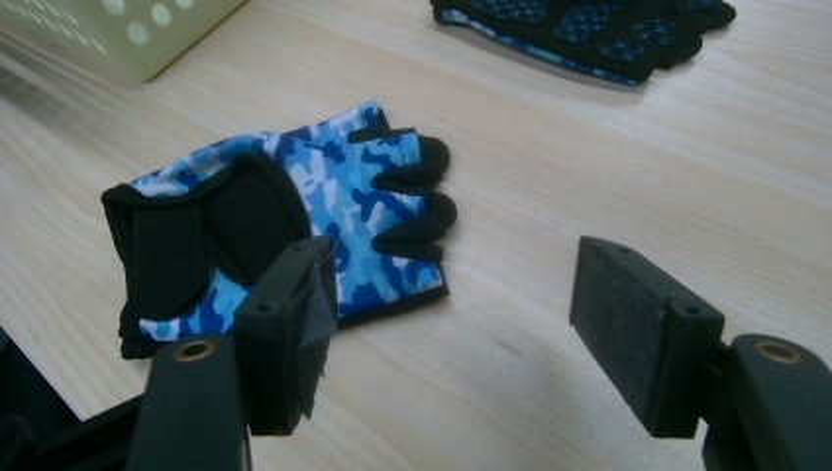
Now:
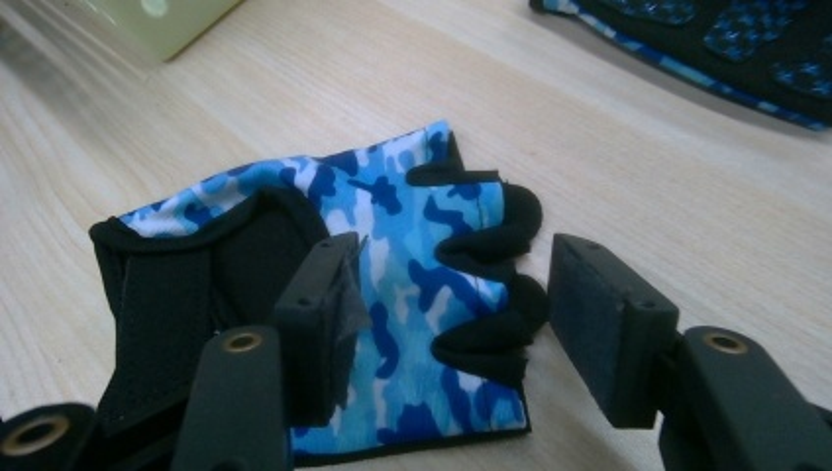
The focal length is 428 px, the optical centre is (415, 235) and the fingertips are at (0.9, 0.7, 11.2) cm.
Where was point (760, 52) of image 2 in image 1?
[591, 37]
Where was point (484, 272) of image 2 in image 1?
[406, 190]
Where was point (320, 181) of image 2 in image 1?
[283, 145]
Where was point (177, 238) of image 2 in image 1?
[173, 197]
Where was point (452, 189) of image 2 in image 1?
[381, 140]
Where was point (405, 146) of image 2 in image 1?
[345, 118]
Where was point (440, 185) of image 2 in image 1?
[372, 139]
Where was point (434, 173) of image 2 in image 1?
[368, 133]
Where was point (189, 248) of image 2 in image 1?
[183, 203]
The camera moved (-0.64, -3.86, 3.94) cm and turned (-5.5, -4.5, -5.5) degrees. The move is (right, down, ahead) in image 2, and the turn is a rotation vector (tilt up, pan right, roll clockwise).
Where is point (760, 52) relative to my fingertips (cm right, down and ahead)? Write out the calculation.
Same point in image 1: (591, 37)
Lens distortion: small
Corrected for the turn = (591, 37) rotated by (5.5, 4.5, 5.5) degrees = (664, -3)
Disparity in x = 664 - 760 = -96 px
Pixels from centre = 664 - 415 = 249 px
Depth = (focal length · move right - pixels from centre · move ahead) / disparity = (428 · (-0.64) - 249 · 3.94) / (-96) = (-273.92 - 981.06) / (-96) = -1254.98 / (-96) = 13.1 cm
Right of the camera ≈ 10.7 cm
Down from the camera ≈ -5.7 cm
From the fingertips = (right, down, depth) - fingertips = (10.7, -5.7, 13.1) - (0.9, 0.7, 11.2) = (9.8, -6.4, 1.9) cm
Between the fingers? no
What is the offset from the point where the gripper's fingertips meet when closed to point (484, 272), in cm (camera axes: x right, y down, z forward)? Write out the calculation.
Same point in image 1: (406, 190)
Lens distortion: small
Corrected for the turn = (406, 190) rotated by (5.5, 4.5, 5.5) degrees = (446, 149)
Disparity in y = 149 - 272 = -123 px
Pixels from centre = 149 - 235 = -86 px
Depth = (focal length · move down - pixels from centre · move ahead) / disparity = (428 · (-3.86) - (-86) · 3.94) / (-123) = (-1652.08 - (-338.84)) / (-123) = -1313.24 / (-123) = 10.7 cm
Right of the camera = (x - centre x) · depth / focal length = (484 - 415) · 10.7 / 428 = 1.7 cm
Down from the camera = (y - centre y) · depth / focal length = (272 - 235) · 10.7 / 428 = 0.9 cm
From the fingertips = (right, down, depth) - fingertips = (1.7, 0.9, 10.7) - (0.9, 0.7, 11.2) = (0.8, 0.2, -0.5) cm
Between the fingers? yes
